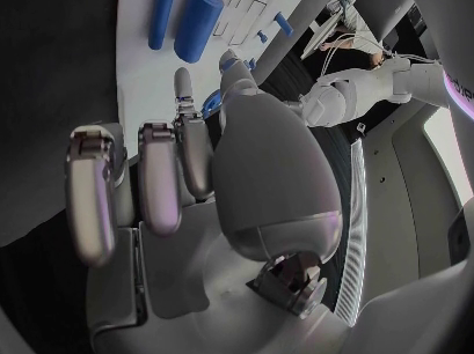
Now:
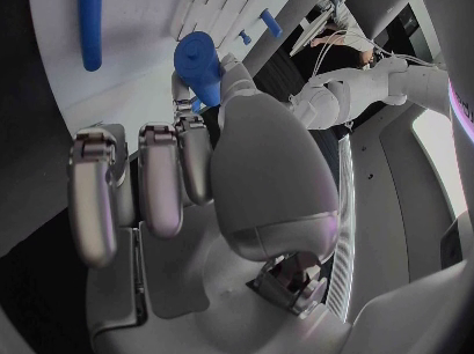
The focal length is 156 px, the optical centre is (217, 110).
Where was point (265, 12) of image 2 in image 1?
[279, 14]
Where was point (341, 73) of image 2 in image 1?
[348, 73]
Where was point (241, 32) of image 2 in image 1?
[259, 32]
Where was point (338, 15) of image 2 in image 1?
[348, 17]
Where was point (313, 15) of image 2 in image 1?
[323, 18]
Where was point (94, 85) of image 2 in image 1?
[147, 65]
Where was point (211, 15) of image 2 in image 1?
[238, 16]
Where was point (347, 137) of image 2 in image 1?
[359, 141]
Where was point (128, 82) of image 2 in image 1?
[171, 67]
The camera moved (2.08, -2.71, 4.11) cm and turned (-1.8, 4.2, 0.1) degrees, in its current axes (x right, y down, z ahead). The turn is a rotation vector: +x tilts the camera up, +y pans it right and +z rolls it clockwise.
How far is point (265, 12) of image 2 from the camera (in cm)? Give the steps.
In image 1: (279, 14)
Lens distortion: too large to triangulate
Depth ≈ 23.4 cm
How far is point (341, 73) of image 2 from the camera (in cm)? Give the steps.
In image 1: (348, 73)
Lens distortion: too large to triangulate
Depth ≈ 32.6 cm
